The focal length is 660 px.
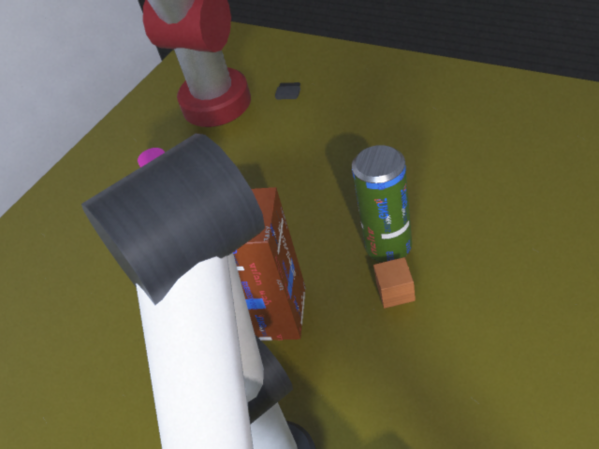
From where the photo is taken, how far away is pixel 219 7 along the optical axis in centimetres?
86.7

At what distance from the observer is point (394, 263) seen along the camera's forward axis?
692 millimetres

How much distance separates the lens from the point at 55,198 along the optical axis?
91.2 cm

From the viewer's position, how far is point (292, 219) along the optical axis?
2.648 ft

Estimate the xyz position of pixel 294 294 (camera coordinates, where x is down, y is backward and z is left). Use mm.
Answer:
(70, -672, 5)

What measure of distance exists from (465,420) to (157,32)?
1.979 feet

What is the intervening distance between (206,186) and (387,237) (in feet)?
1.461

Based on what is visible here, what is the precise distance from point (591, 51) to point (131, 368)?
71.59 inches

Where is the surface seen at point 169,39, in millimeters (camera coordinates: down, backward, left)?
(-239, -868, 168)

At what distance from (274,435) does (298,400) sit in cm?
13.4

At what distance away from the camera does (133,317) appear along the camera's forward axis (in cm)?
75.1

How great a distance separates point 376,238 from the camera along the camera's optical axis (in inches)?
27.72

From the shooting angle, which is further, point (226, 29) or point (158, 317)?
point (226, 29)

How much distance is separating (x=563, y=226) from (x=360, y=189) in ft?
0.799

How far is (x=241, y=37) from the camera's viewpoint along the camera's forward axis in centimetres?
110.0

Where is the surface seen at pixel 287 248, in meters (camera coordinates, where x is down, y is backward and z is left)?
(0.023, -0.654, 0.011)

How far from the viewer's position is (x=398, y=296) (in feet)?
2.252

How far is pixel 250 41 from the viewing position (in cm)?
108.8

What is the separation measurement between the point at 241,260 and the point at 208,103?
1.314ft
